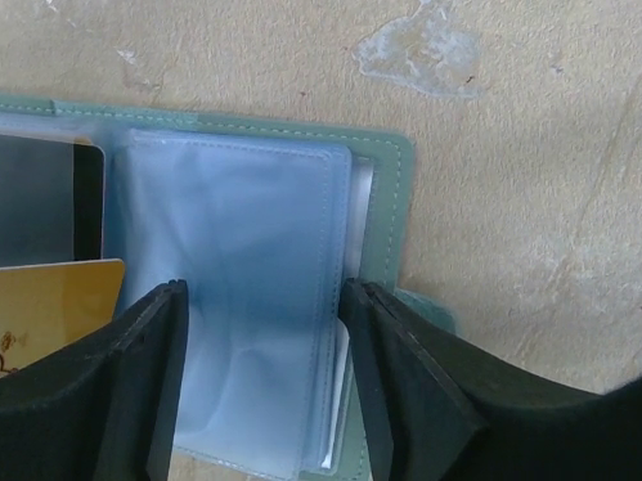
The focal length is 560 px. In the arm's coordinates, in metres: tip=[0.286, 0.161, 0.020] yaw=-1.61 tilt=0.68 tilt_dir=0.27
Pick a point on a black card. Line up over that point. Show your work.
Black card: pixel (14, 185)
Where the gripper would land: (276, 303)
Gap right in the image ≈ -0.072 m
Gap up in the image ≈ 0.033 m
Image right, in the arm's axes = (cos(yaw), sin(yaw)) = (cos(-1.61), sin(-1.61)) = (-0.039, -0.999)
Image up, in the arm's axes = (-sin(yaw), cos(yaw)) = (0.999, -0.039)
Move = gap right · image right + gap up · image up = -0.072 · (-0.039, -0.999) + 0.033 · (0.999, -0.039) = (0.036, 0.071) m
Goal = tip + move = (0.286, 0.161) + (0.036, 0.071) = (0.322, 0.232) m
Distance to move = √(0.036² + 0.071²) = 0.080 m
Lined up before moving (within 0.02 m)? 0.080 ≥ 0.02, so no
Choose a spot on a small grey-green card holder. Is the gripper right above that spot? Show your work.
Small grey-green card holder: pixel (381, 149)
Where the gripper would land: (276, 303)
Gap right in the image ≈ 0.028 m
Gap up in the image ≈ 0.043 m
Image right, in the arm's axes = (cos(yaw), sin(yaw)) = (cos(-1.61), sin(-1.61)) = (-0.039, -0.999)
Image up, in the arm's axes = (-sin(yaw), cos(yaw)) = (0.999, -0.039)
Move = gap right · image right + gap up · image up = 0.028 · (-0.039, -0.999) + 0.043 · (0.999, -0.039) = (0.042, -0.030) m
Goal = tip + move = (0.286, 0.161) + (0.042, -0.030) = (0.328, 0.131) m
Distance to move = √(0.042² + (-0.030)²) = 0.052 m
Lined up (within 0.02 m)? 0.052 ≥ 0.02, so no
